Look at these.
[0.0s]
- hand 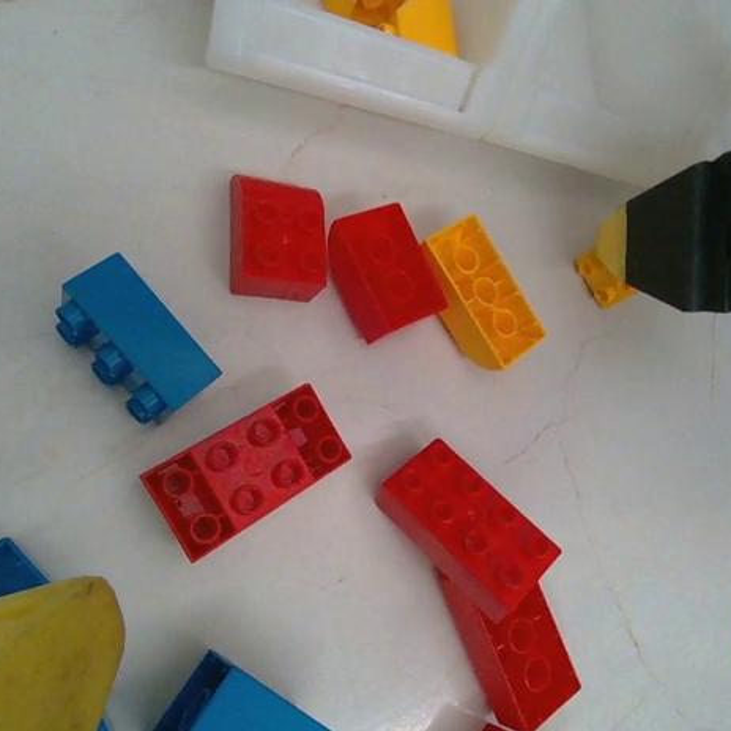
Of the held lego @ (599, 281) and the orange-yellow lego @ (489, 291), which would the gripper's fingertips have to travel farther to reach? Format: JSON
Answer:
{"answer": "held lego"}
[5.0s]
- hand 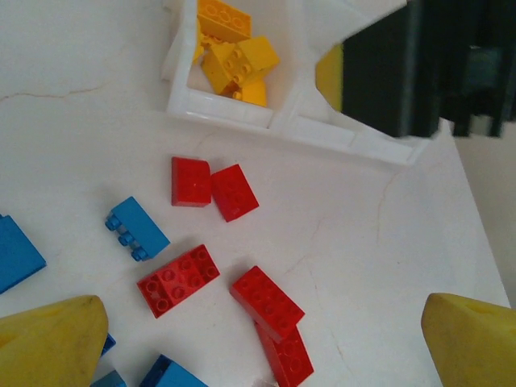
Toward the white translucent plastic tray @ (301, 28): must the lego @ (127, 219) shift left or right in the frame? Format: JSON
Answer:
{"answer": "right"}
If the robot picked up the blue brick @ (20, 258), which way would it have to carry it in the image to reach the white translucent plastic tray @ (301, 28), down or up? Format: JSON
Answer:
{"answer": "up"}
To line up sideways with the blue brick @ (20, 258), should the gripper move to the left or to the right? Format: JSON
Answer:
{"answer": "left"}
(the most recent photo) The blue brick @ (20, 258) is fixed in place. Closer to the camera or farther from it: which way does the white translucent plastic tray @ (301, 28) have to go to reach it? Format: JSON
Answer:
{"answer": "closer"}
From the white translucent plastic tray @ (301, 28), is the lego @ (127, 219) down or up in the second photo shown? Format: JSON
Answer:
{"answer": "down"}
